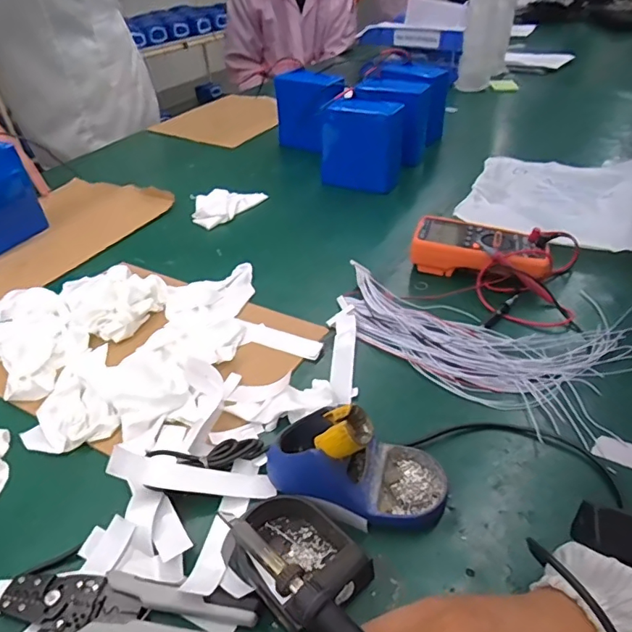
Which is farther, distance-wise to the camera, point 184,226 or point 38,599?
point 184,226

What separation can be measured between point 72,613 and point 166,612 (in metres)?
0.070

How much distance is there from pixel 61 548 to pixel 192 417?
6.36 inches

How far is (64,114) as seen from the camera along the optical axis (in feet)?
3.810

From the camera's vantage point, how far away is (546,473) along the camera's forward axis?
1.454 ft

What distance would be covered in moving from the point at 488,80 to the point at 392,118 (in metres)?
0.673

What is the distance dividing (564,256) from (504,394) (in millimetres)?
311

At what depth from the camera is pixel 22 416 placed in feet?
1.737

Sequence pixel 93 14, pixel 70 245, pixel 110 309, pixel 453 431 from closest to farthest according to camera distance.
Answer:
1. pixel 453 431
2. pixel 110 309
3. pixel 70 245
4. pixel 93 14

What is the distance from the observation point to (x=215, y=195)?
2.952ft

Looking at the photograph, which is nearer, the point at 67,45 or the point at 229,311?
the point at 229,311

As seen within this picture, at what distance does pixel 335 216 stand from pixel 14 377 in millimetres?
567

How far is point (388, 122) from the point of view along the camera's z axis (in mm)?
831

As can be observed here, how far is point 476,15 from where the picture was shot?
3.986ft

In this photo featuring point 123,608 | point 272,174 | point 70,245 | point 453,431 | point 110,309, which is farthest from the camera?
point 272,174

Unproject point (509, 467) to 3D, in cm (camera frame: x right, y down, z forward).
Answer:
(18.1, 14.2, 45.1)

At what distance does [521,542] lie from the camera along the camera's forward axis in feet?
1.284

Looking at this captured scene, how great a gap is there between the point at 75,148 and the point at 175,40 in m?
1.475

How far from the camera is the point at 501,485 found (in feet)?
1.435

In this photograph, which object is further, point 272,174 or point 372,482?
point 272,174

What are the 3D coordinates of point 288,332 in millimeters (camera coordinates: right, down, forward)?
(-33, 22, 622)

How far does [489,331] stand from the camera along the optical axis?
0.591 meters

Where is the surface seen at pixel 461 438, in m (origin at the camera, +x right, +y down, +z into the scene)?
(0.144, 0.123, 0.483)
